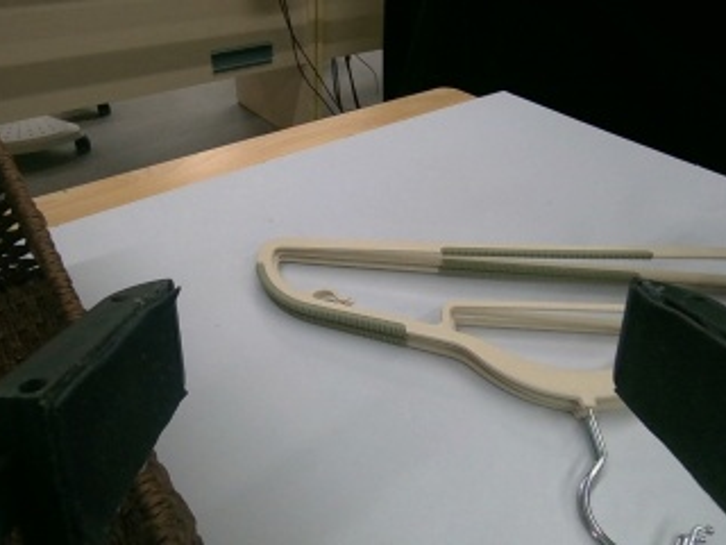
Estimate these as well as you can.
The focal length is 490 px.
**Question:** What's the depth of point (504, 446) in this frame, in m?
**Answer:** Approximately 0.270 meters

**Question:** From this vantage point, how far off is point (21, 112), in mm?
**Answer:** Approximately 1221 millimeters

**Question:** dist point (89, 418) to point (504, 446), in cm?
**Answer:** Approximately 24.8 centimeters

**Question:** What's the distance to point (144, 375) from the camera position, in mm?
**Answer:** Approximately 77 millimeters

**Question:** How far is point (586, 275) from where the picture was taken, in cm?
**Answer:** Approximately 37.8 centimeters

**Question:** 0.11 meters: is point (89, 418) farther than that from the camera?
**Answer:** No

